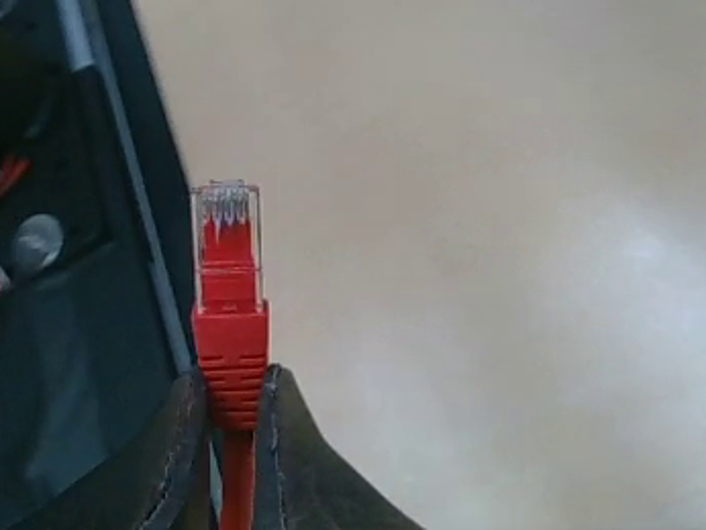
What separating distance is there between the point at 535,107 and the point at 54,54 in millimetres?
240

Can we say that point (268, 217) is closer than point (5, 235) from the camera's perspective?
Yes

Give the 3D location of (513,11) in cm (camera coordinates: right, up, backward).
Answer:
(6.1, 9.7, -31.9)

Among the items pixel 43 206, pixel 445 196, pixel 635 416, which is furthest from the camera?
pixel 43 206

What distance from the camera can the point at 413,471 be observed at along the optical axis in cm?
27.4

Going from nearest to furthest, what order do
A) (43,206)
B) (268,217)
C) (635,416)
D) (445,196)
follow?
(635,416) → (445,196) → (268,217) → (43,206)

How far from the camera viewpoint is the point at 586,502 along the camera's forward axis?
0.250 metres

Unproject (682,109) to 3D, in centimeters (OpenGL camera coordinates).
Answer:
(10.8, 5.2, -28.0)

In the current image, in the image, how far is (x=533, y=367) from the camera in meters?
0.270

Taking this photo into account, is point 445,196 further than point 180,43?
No

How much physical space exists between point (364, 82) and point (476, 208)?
0.257 ft

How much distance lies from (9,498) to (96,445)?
48mm

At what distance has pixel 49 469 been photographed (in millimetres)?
325

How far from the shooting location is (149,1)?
0.409 meters

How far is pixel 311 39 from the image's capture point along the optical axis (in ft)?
1.167

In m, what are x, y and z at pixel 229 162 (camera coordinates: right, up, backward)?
(-0.054, 0.045, -0.351)

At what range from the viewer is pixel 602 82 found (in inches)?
11.59

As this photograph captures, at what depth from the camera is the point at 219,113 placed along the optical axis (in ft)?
1.193

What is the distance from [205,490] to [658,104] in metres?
0.242

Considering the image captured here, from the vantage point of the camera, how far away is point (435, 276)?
29.5 cm

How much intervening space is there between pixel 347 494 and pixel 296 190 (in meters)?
0.251

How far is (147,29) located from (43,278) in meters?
0.139
